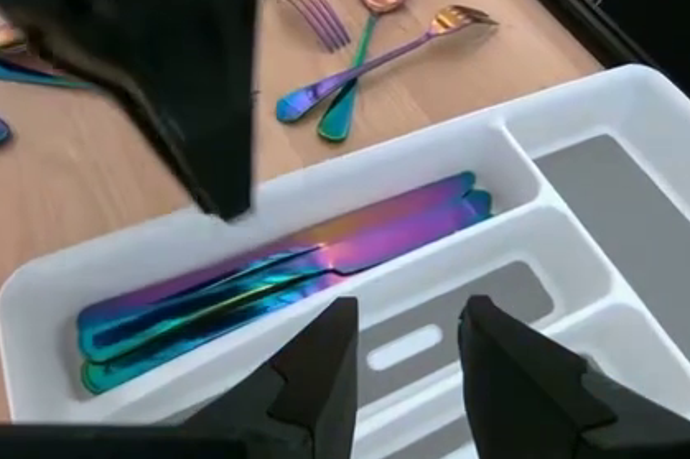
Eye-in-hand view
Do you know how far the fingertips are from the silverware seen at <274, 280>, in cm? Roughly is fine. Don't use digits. eighteen centimetres
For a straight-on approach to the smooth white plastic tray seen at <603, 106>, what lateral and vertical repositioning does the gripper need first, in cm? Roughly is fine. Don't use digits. fifteen centimetres to the right and zero centimetres up
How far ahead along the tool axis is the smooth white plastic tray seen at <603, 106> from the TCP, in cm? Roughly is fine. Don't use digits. twenty-six centimetres
